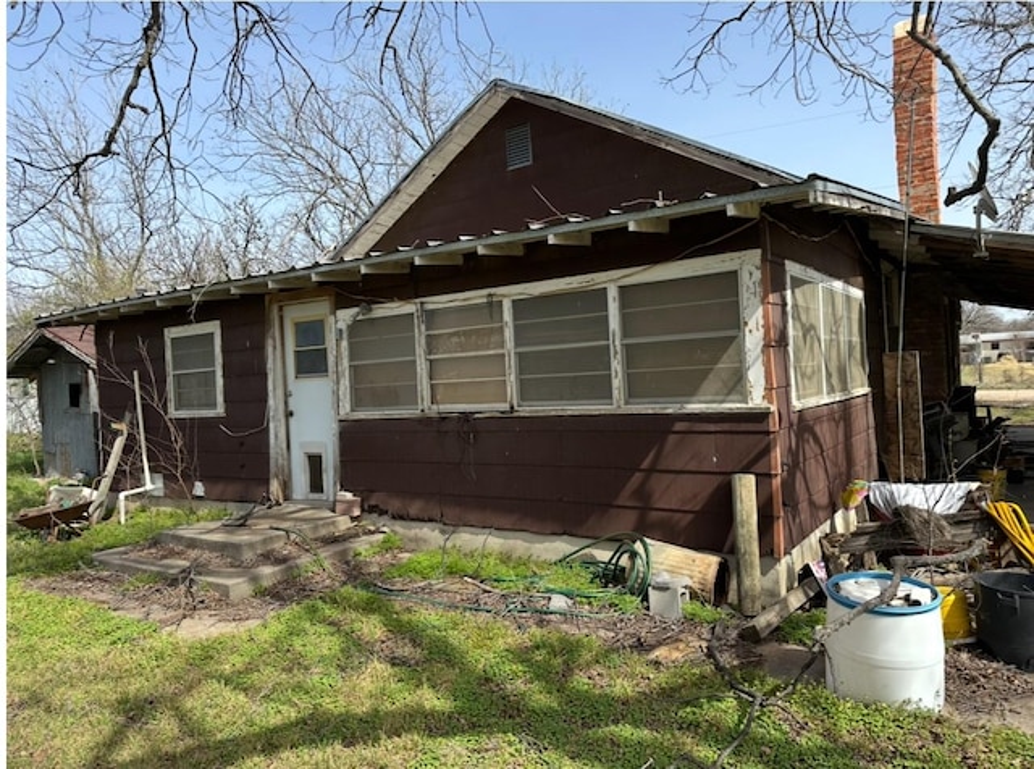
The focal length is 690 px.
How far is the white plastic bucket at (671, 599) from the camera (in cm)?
476.2
